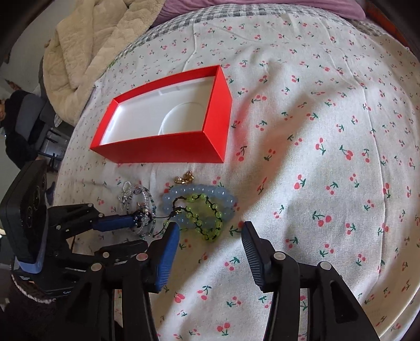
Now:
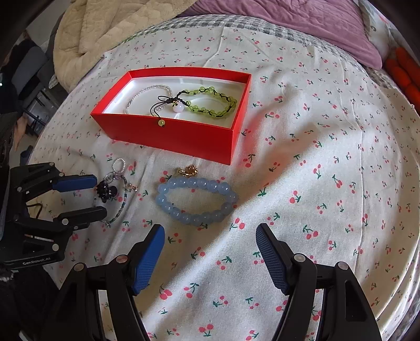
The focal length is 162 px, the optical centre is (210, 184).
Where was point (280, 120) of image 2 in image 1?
[268, 101]
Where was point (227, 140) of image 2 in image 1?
[205, 141]
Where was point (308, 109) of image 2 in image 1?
[297, 80]
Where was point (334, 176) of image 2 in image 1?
[341, 147]
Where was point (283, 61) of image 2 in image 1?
[261, 38]
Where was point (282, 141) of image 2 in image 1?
[275, 123]
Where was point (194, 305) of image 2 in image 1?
[210, 306]
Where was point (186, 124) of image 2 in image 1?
[164, 138]
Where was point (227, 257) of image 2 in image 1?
[234, 258]
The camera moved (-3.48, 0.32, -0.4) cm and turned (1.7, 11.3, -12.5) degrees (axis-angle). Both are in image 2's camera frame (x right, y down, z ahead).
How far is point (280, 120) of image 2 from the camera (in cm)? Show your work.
Match in image 1: (268, 101)
Lens distortion: too large to triangulate
Depth ~ 17.9 cm
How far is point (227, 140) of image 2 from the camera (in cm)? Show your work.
Match in image 1: (205, 141)
Lens distortion: small
Without the rotation = (205, 141) rotated by (-1.7, -11.3, 12.5) degrees = (182, 142)
Parallax in x = 182 - 227 = -45 px
Pixels from centre = 182 - 210 = -28 px
Depth = (focal length * move right - pixels from centre * move ahead) / parallax = (162 * (-3.48) - (-28) * (-0.4)) / (-45) = (-563.76 - 11.2) / (-45) = -574.96 / (-45) = 12.8 cm
